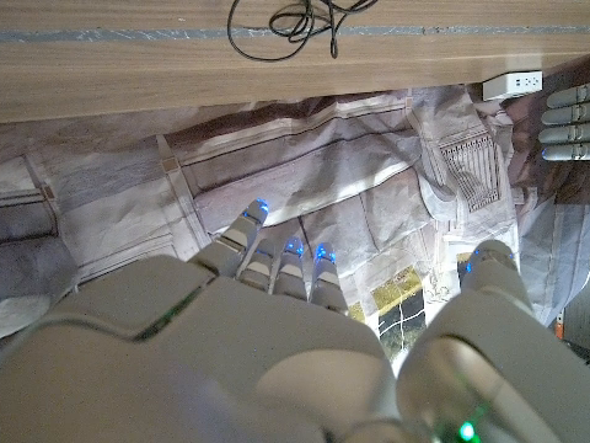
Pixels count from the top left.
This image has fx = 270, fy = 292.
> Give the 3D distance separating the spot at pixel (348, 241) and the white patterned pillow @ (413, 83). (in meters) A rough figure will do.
no white patterned pillow in this image
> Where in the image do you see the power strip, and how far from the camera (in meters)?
(516, 84), 0.68 m
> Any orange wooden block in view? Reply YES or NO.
NO
